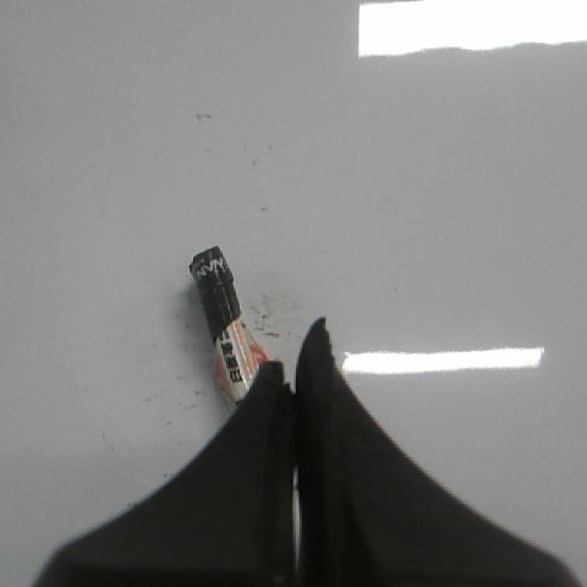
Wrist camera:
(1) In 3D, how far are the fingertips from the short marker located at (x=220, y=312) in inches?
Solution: Approx. 8.0 inches
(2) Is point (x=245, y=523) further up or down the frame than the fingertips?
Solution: Down
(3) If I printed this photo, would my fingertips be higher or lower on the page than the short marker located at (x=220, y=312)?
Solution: Lower
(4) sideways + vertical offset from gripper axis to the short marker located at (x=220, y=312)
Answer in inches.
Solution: Left 1.5 inches / down 2.4 inches
